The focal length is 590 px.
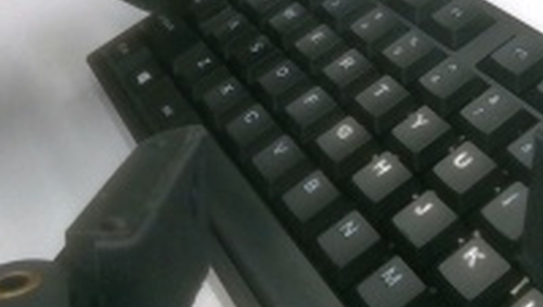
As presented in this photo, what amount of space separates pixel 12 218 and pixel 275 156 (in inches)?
4.44

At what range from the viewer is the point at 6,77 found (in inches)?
11.45

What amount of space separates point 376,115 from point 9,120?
6.79 inches

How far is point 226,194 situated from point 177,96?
0.05 meters

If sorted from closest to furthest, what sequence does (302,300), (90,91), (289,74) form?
1. (302,300)
2. (289,74)
3. (90,91)

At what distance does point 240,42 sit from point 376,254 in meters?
0.10

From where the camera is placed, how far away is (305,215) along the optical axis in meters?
0.17

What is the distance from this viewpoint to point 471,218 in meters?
0.16

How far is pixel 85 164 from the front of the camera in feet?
0.79

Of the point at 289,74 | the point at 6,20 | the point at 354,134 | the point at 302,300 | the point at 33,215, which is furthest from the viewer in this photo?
the point at 6,20

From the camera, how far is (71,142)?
0.25 m

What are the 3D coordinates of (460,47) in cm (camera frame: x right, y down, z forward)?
(6.4, -3.6, 19.4)

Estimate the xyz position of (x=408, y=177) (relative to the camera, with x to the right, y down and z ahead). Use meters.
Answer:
(0.039, 0.007, 0.167)

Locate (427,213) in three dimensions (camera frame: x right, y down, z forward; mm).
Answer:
(43, 16, 158)

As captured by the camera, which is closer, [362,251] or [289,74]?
[362,251]

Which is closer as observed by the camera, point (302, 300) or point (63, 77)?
point (302, 300)

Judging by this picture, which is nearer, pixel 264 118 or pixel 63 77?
pixel 264 118

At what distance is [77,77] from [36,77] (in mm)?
23

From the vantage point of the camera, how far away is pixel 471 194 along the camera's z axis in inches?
6.23

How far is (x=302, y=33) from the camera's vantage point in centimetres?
21.8

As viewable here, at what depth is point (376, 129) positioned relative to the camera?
0.18 m

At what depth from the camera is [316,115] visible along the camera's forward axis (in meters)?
0.19
